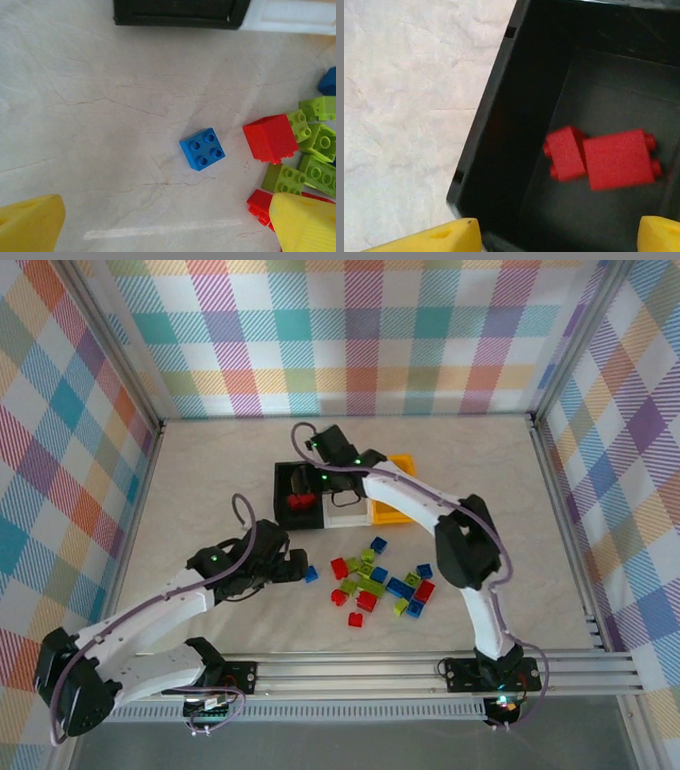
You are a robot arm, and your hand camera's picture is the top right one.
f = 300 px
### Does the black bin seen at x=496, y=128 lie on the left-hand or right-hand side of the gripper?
left

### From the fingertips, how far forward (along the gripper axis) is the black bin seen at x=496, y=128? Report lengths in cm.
8.9

